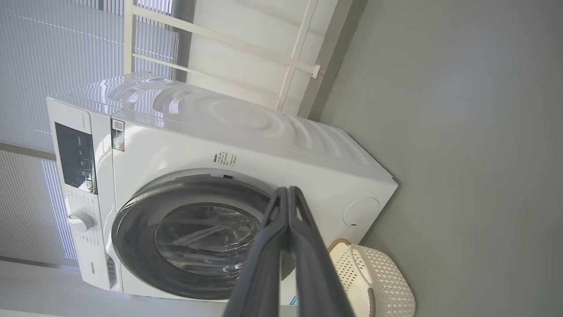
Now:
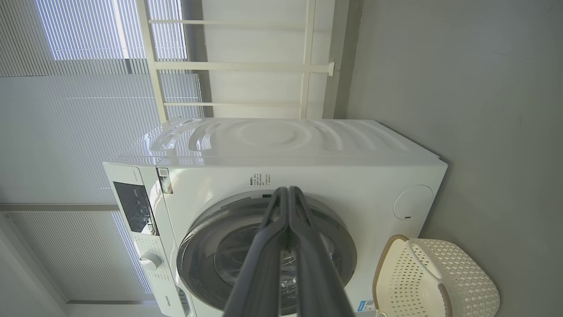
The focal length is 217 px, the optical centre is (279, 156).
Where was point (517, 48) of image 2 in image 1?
[483, 96]
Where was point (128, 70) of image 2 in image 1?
[99, 5]
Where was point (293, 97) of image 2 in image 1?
[273, 87]
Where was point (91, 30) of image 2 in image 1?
out of view
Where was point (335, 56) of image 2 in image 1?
[322, 60]
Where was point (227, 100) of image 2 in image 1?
[204, 70]
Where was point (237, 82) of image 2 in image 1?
[220, 55]
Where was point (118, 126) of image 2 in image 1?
[72, 65]
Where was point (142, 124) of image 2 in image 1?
[101, 70]
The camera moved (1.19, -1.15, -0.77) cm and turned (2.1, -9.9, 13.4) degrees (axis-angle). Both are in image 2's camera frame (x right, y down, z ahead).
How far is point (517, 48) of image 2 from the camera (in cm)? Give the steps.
In image 1: (483, 96)
Lens distortion: too large to triangulate
Depth by eye ≈ 32.1 cm
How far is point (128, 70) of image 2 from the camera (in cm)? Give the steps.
In image 1: (99, 5)
Lens distortion: too large to triangulate
Depth by eye ≈ 110.7 cm
